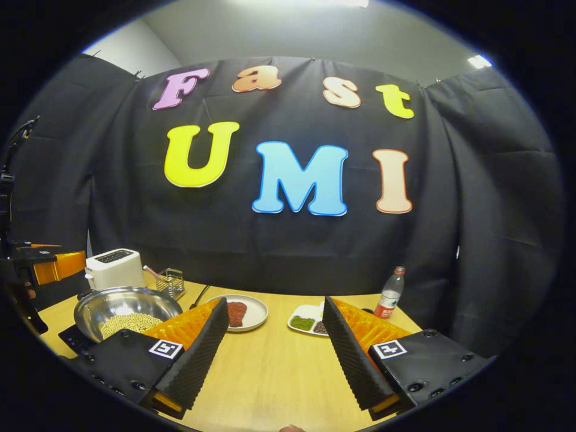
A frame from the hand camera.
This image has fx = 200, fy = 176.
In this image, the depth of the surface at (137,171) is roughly 0.667 m.
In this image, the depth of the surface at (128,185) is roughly 0.664 m.
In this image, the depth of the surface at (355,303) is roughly 0.630 m.
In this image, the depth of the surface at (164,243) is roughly 0.697 m.
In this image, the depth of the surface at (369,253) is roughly 0.722 m.
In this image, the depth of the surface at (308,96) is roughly 0.714 m.
